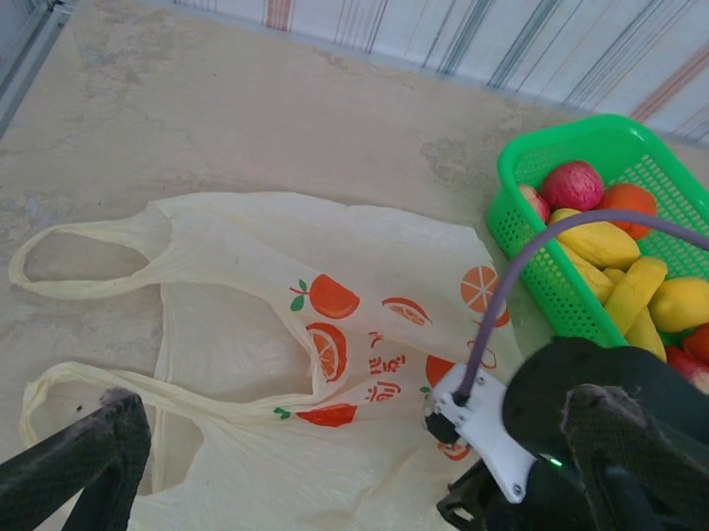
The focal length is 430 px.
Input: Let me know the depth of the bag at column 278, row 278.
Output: 366 millimeters
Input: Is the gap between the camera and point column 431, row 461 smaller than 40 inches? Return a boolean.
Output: True
